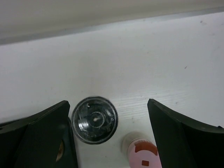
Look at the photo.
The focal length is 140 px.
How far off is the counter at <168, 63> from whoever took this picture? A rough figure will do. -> ~34 centimetres
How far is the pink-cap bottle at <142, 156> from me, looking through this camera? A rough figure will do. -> ~19 centimetres
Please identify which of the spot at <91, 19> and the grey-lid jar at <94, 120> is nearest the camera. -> the grey-lid jar at <94, 120>
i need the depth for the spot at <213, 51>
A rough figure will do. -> ~34 centimetres
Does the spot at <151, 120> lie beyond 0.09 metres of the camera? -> yes
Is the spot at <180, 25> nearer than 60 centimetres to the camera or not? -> yes
